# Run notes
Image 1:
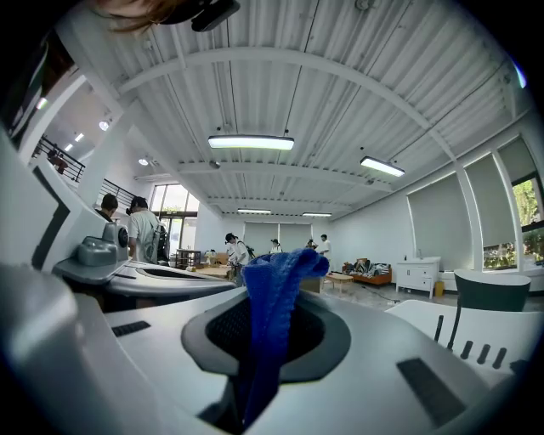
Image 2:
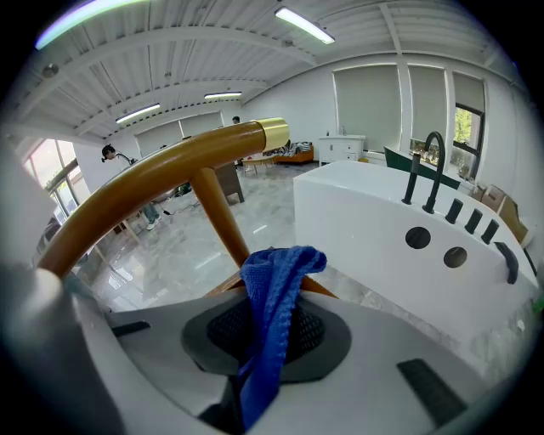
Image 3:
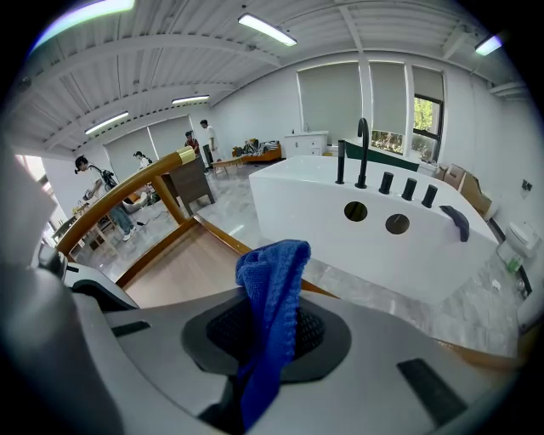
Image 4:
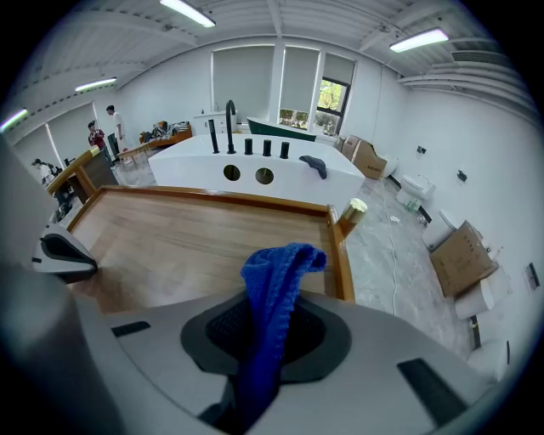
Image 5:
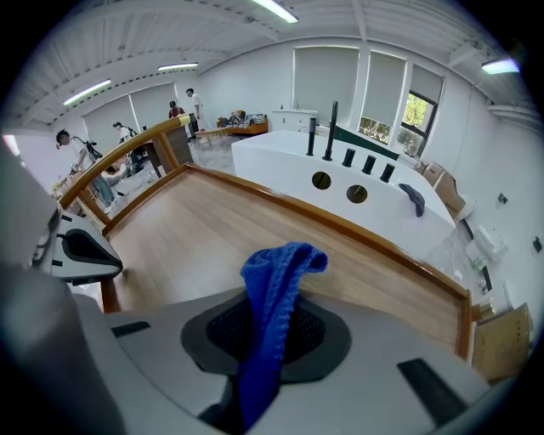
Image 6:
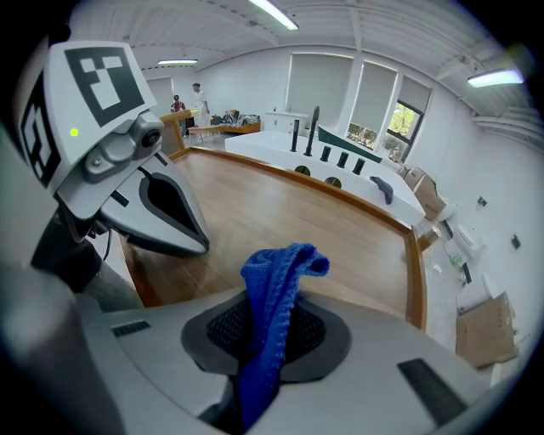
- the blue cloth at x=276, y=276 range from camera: 0.08 m
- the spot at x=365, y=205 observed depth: 0.19 m
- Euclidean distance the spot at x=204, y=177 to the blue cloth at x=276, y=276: 0.26 m
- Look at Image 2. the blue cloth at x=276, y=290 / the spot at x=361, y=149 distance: 3.55 m
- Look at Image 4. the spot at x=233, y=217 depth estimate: 0.18 m
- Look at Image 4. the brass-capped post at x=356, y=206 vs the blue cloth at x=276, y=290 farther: The brass-capped post
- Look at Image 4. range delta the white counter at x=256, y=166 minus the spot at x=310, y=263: 0.61 m
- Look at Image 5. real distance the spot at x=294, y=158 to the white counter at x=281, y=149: 0.10 m
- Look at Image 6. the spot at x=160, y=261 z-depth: 0.13 m
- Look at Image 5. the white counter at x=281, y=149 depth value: 0.70 m
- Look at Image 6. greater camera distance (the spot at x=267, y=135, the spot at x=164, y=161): The spot at x=267, y=135
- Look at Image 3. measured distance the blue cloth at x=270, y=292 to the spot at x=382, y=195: 0.60 m
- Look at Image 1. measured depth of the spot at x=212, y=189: 3.57 m
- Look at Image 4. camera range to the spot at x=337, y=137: 2.80 m
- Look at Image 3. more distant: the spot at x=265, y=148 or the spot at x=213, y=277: The spot at x=265, y=148
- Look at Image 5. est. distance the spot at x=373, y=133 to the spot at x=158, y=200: 4.03 m
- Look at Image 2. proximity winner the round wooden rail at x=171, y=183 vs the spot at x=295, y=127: The round wooden rail at x=171, y=183
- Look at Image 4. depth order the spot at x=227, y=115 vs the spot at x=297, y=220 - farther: The spot at x=227, y=115
